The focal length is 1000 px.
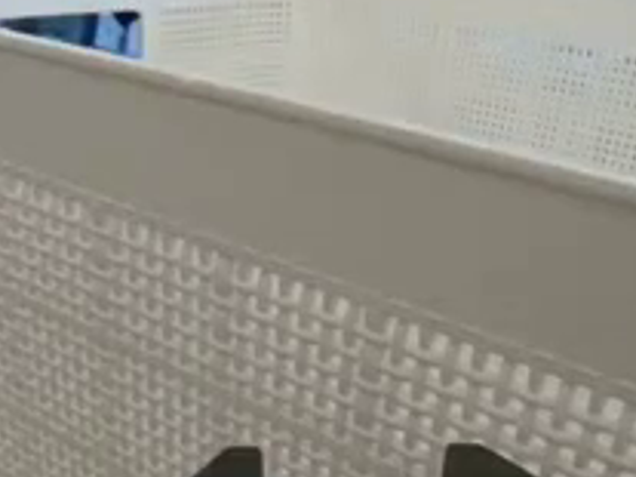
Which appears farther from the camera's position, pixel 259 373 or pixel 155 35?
pixel 155 35

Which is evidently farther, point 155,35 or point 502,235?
point 155,35

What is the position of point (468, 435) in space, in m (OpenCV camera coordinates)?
(0.019, 0.025, 0.126)

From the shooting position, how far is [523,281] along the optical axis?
11.6 cm

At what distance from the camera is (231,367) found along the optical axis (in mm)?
150

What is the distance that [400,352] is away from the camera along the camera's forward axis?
0.423 ft

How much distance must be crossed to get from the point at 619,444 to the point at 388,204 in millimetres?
39

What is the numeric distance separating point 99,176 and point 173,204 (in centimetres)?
1.5

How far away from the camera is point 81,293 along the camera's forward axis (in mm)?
166

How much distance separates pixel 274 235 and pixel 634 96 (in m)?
0.290

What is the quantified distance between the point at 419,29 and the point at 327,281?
326 millimetres

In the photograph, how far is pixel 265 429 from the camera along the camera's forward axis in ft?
0.487

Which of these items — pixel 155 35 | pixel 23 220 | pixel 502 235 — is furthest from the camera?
pixel 155 35

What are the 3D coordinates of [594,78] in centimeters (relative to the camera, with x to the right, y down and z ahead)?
(10.6, -6.1, 40.1)

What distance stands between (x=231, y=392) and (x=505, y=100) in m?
0.298

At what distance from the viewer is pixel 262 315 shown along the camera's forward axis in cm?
14.3

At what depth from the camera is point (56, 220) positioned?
164mm

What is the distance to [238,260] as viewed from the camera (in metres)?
0.142

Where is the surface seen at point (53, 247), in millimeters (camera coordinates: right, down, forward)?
(-45, 2, 167)

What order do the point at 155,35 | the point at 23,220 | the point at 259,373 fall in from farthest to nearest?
the point at 155,35 > the point at 23,220 > the point at 259,373

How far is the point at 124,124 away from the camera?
0.486 feet

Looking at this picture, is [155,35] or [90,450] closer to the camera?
[90,450]

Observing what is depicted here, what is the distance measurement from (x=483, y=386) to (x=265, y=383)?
3.6 cm
